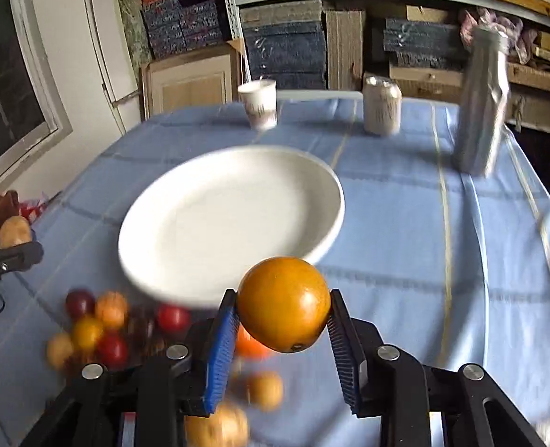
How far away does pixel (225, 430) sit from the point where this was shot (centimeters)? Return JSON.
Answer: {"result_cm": 14.2}
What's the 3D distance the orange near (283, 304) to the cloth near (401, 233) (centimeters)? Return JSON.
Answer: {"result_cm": 23.0}
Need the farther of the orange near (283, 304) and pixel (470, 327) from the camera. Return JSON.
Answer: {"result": "pixel (470, 327)"}
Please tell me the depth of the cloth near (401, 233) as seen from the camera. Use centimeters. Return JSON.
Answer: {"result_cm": 29.1}
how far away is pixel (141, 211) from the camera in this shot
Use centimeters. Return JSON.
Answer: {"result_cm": 34.4}
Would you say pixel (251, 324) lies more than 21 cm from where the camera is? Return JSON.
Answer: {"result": false}
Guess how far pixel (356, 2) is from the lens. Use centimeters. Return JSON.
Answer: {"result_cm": 102.9}
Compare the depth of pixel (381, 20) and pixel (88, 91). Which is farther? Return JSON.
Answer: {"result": "pixel (88, 91)"}
